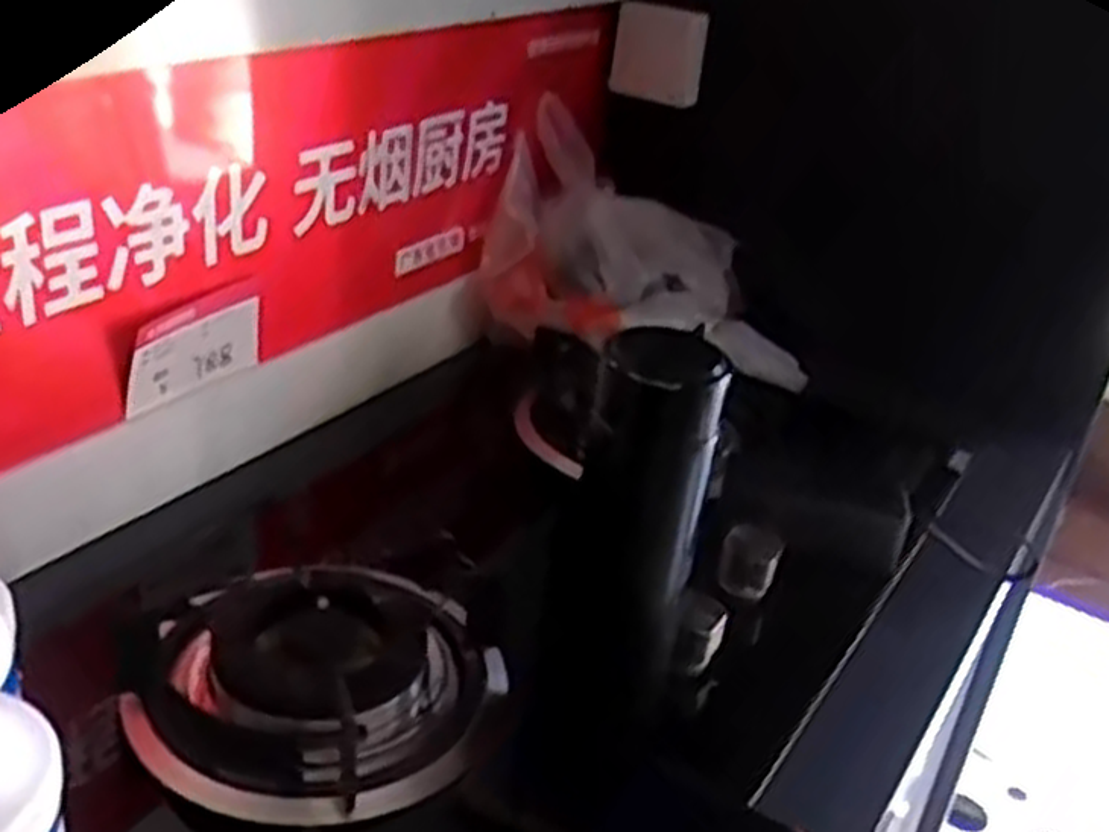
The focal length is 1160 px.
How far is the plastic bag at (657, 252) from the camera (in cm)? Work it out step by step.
Endpoints: (513, 148), (804, 386)
Physical size ≈ 35.6 cm
Apparent size = sqrt((804 - 513)^2 + (386 - 148)^2) = 376 px
Depth = focal length * physical size / apparent size = 1160 * 35.6 / 376 = 109.8 cm
